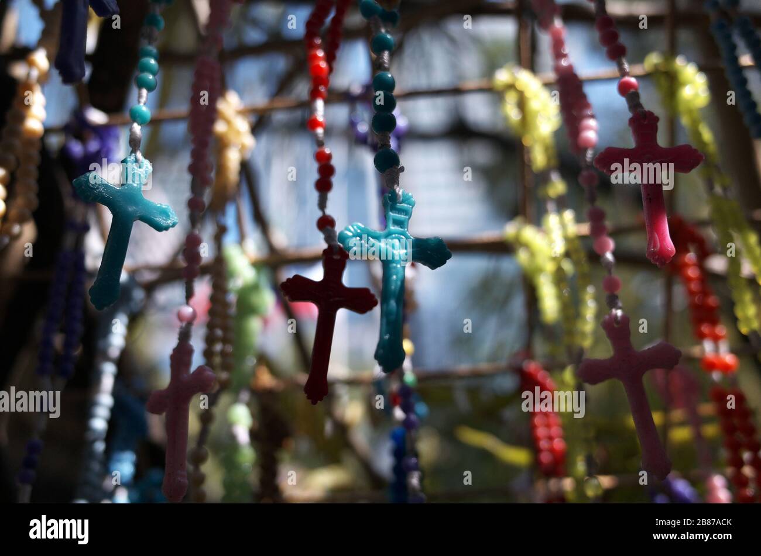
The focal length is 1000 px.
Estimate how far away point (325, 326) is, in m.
0.25
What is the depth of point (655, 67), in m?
0.38
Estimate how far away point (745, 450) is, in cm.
34.9
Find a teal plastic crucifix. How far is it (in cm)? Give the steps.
Position in the image: (393, 267)
Opposite edges: (391, 370), (394, 192)
Apparent span = sqrt((394 - 391)^2 + (370 - 192)^2) = 178 px
True span: about 4.5 cm
Depth = focal length * true span / apparent span = 1000 * 4.5 / 178 = 25.3 cm
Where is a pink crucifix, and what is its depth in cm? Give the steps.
Position in the image: (633, 386)
Opposite edges: (610, 314), (662, 479)
Apparent span = sqrt((662 - 610)^2 + (479 - 314)^2) = 173 px
True span: about 4.5 cm
Depth = focal length * true span / apparent span = 1000 * 4.5 / 173 = 26.0 cm
